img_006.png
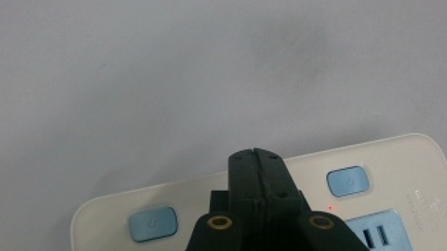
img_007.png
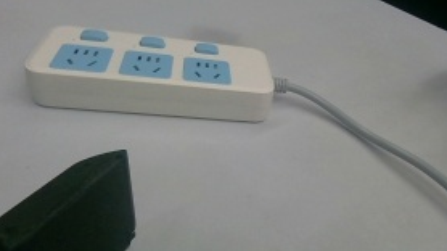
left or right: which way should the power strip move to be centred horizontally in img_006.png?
left
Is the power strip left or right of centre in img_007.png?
left
